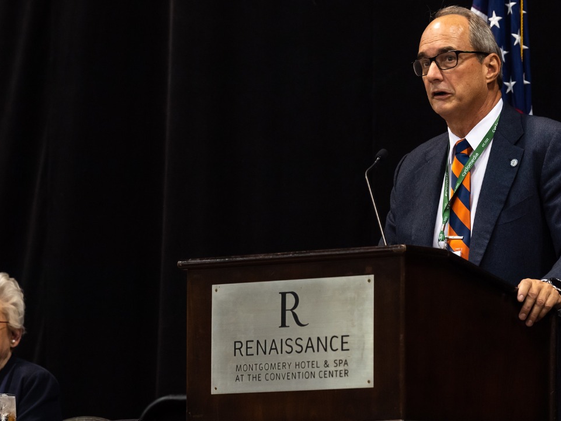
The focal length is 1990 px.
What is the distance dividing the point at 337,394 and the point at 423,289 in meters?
0.26

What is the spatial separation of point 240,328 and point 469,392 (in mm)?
496

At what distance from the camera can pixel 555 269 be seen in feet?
15.0

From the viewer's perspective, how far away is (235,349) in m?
4.13

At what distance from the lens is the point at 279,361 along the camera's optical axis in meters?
4.02

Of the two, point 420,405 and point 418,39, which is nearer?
point 420,405

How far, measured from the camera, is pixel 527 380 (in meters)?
4.29

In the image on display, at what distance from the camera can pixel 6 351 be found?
8081 mm

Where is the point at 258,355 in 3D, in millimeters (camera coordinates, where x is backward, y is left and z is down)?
(-4075, 45, 297)

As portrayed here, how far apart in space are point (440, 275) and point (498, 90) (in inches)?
62.7

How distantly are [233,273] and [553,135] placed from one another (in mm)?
1209

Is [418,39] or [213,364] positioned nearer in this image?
[213,364]

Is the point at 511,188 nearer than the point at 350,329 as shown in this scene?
No

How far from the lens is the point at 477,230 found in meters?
4.90

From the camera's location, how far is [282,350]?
13.2ft

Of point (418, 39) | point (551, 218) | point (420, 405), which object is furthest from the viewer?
point (418, 39)

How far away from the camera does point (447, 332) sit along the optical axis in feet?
12.9

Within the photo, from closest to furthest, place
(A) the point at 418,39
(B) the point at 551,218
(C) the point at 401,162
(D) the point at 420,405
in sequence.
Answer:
(D) the point at 420,405, (B) the point at 551,218, (C) the point at 401,162, (A) the point at 418,39

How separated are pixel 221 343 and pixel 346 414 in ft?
1.42

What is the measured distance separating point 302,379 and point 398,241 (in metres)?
1.48

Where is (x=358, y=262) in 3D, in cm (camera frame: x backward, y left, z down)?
(-391, -15, 10)

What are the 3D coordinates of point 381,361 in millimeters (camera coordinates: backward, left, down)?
(-3803, -193, 288)

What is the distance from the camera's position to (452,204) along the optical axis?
513 centimetres
